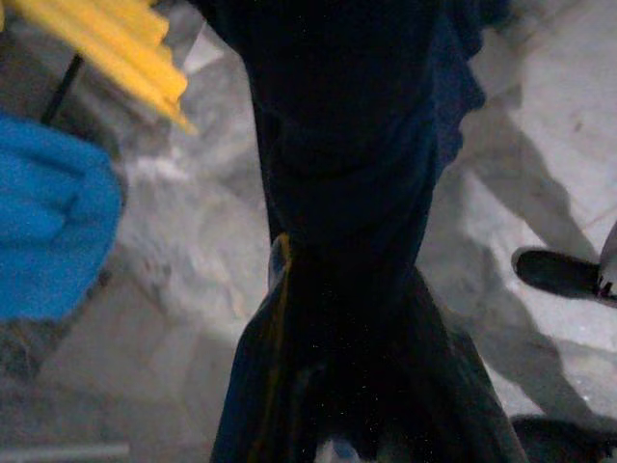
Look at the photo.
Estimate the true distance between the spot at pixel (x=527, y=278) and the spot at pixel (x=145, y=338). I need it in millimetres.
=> 804 mm
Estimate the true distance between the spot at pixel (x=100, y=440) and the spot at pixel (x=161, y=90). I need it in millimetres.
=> 779 mm
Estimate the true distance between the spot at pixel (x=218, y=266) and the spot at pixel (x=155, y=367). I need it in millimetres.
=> 267 mm
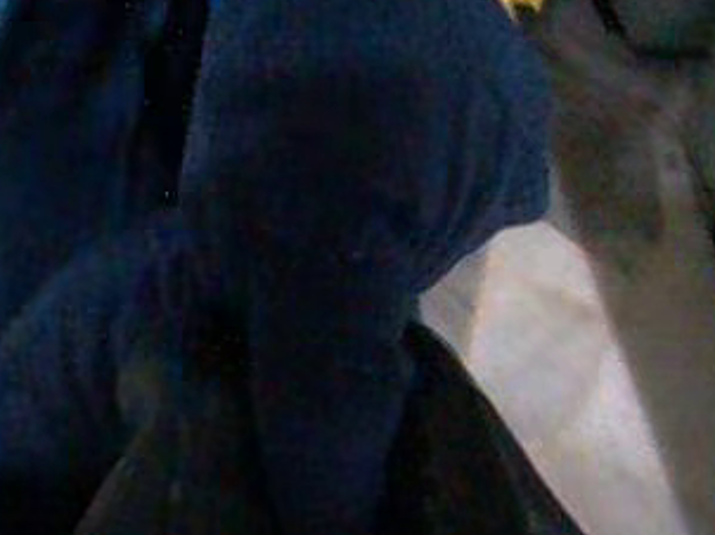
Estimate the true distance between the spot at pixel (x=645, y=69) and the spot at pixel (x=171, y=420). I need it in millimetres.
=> 1238 mm
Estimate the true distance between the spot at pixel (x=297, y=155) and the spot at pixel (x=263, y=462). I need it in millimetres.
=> 24 mm
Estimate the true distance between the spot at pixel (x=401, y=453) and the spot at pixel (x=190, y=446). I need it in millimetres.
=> 16 mm
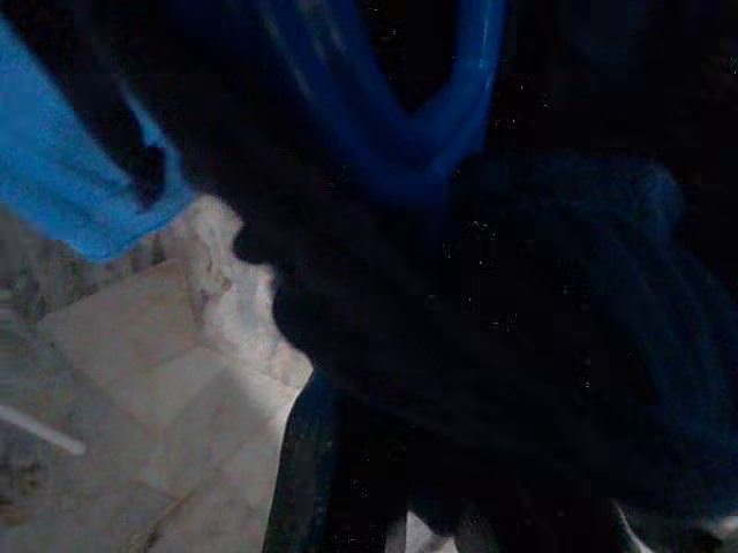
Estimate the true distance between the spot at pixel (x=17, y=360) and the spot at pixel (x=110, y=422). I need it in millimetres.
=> 269 mm
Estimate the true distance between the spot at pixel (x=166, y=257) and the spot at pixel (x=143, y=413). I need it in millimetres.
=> 309 mm
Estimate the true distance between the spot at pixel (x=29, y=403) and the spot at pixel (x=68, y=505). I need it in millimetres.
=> 217 mm
